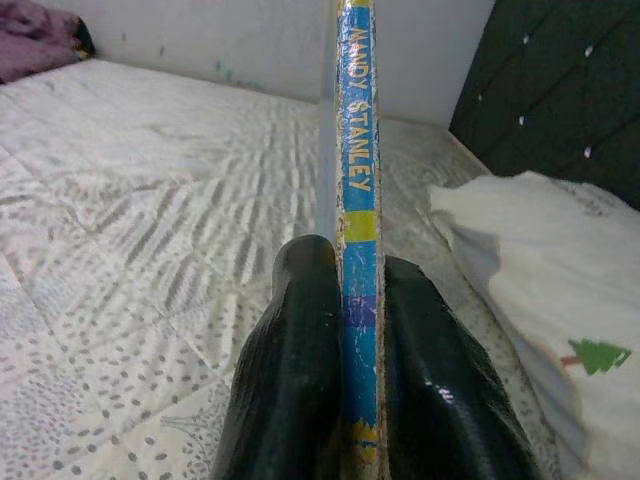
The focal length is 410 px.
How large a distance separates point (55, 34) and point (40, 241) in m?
1.020

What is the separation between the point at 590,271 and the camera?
1.561ft

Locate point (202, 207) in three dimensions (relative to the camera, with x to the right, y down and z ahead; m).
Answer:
(-0.202, -0.050, 0.690)

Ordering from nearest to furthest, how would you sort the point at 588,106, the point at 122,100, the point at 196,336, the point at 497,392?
the point at 497,392 → the point at 196,336 → the point at 588,106 → the point at 122,100

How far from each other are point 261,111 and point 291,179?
0.471 meters

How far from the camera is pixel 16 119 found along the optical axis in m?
0.835

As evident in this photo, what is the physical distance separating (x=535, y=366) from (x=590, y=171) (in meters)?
0.555

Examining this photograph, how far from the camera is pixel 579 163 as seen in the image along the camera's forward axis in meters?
0.861

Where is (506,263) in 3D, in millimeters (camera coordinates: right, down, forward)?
(252, 36, 552)

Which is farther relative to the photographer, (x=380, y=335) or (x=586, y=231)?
(x=586, y=231)

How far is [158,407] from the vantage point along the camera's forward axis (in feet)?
1.221

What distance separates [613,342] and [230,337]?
0.401 m

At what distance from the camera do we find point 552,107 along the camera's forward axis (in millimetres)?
967

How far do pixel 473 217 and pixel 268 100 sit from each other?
92.3 cm

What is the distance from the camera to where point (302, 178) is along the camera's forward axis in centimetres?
87.7

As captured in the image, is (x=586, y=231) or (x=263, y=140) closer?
(x=586, y=231)

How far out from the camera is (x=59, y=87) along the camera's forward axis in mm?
1046

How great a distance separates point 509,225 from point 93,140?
0.795 meters

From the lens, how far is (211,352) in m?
0.437

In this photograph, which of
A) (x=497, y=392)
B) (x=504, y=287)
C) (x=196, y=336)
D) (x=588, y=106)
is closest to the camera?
(x=497, y=392)

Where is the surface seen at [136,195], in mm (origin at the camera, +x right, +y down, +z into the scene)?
(-309, -69, 678)

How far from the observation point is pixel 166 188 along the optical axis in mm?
717

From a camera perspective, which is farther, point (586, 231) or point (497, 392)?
point (586, 231)
